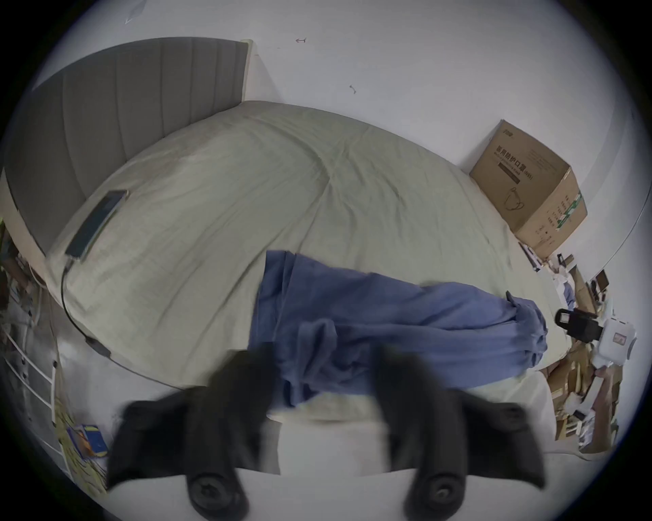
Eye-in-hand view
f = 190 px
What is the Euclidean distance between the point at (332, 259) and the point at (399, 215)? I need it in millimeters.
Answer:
195
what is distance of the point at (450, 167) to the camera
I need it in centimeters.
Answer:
84.5
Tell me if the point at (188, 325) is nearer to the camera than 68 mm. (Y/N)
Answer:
N
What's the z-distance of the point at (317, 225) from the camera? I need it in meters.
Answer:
0.278
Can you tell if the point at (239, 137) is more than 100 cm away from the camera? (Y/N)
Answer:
N
